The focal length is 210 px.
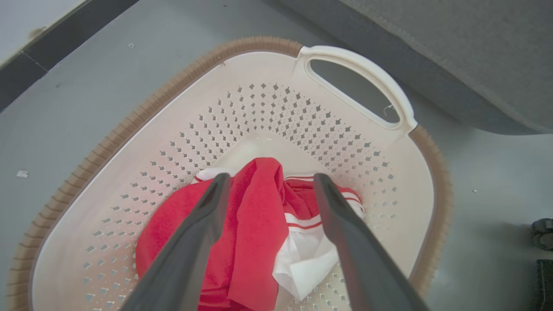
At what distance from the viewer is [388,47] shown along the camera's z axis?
229mm

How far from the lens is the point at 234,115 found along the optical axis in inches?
9.33

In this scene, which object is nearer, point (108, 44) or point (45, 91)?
point (45, 91)

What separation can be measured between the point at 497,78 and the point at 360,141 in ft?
0.490

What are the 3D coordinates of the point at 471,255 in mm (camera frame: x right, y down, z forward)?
(267, 145, 271)

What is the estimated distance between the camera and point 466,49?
0.607 feet

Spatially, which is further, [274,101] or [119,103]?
[119,103]

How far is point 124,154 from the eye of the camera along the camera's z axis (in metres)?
0.172

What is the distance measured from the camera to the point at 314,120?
0.202 metres

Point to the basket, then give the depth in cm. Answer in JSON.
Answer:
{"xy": [268, 99], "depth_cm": 21.4}

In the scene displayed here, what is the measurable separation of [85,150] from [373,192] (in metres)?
0.372

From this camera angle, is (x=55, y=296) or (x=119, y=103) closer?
(x=55, y=296)

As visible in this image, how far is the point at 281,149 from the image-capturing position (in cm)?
26.2

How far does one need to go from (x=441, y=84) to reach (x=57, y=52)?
1.788 feet

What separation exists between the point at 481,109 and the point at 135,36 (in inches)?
20.08

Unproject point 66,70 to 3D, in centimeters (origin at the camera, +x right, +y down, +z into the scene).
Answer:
(-33.7, -12.7, 31.8)

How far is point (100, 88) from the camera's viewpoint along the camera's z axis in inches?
12.52

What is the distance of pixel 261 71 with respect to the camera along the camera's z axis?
0.187m
